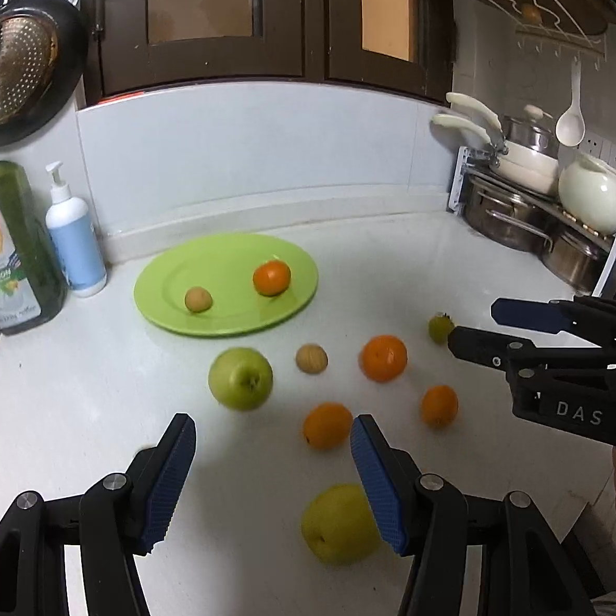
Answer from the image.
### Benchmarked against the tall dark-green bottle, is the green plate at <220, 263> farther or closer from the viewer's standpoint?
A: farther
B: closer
A

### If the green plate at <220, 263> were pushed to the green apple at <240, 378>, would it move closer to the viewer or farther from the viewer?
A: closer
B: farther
A

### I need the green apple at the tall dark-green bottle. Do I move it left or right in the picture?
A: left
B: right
A

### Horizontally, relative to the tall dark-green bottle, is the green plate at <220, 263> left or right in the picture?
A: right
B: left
A

